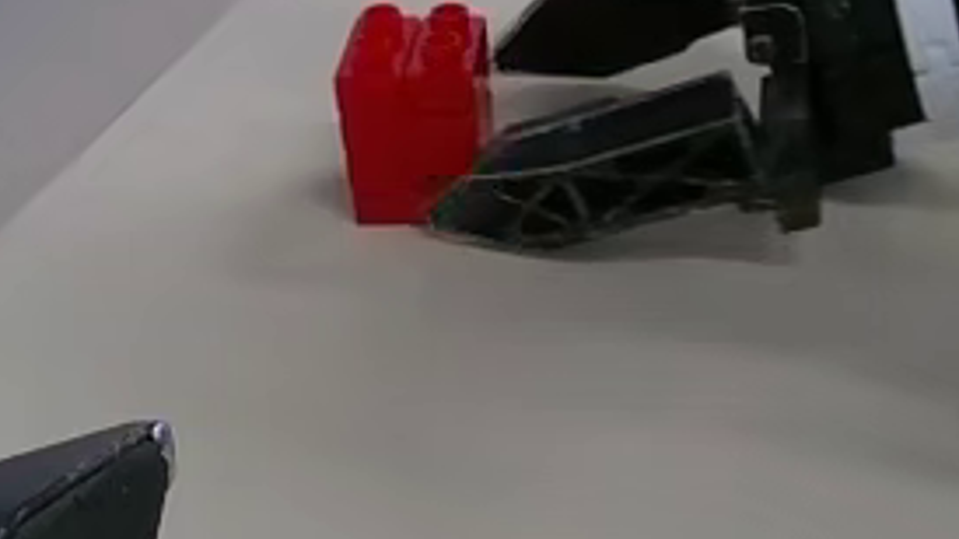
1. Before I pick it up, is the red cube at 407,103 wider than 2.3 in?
no
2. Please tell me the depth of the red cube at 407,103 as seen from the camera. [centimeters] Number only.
30.2
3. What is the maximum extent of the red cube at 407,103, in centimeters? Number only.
5.0
